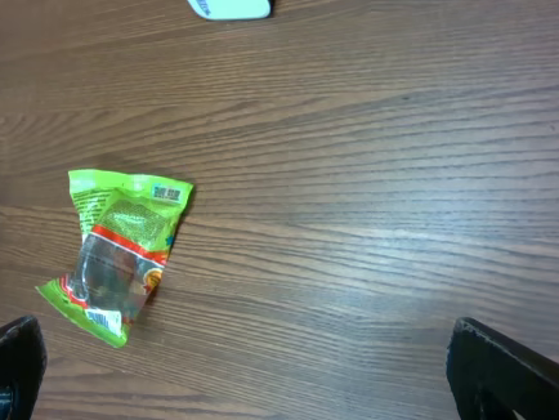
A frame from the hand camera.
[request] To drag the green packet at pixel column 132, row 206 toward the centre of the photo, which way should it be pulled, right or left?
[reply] right
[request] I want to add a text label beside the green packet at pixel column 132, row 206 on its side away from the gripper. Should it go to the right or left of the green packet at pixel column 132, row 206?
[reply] left
